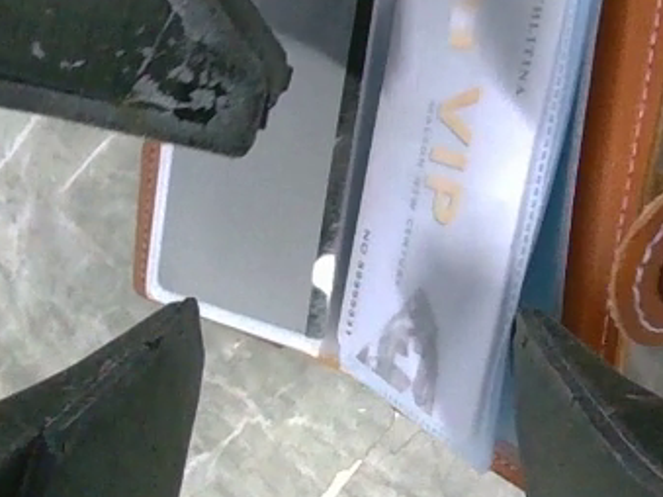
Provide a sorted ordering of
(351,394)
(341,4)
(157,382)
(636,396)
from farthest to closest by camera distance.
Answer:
(351,394), (341,4), (157,382), (636,396)

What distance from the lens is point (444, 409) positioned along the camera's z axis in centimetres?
15.5

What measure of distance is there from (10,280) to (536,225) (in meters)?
0.23

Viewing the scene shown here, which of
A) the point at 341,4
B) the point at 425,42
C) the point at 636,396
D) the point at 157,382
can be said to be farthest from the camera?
the point at 341,4

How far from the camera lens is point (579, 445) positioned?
93 millimetres

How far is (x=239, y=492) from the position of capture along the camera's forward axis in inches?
9.43

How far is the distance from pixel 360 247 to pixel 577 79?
66mm

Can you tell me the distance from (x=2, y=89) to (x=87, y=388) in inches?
1.67

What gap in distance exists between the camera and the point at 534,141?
0.452 feet

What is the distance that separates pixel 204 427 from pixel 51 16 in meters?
0.16

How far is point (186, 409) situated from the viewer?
139mm

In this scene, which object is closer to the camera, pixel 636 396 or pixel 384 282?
pixel 636 396

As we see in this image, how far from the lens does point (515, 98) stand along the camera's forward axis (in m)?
0.14

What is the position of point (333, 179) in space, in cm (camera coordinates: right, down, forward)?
(0.1, -1.6, 19.1)

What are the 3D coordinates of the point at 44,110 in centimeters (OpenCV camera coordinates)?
(-3.9, -1.9, 11.9)

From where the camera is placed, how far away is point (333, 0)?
0.19 metres

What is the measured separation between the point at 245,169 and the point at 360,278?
46 mm

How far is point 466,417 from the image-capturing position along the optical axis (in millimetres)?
149

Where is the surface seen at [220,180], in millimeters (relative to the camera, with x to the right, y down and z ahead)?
(-28, -17, 216)

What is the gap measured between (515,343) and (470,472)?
6.1cm

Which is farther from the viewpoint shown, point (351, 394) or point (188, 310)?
point (351, 394)

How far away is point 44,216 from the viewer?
0.30m
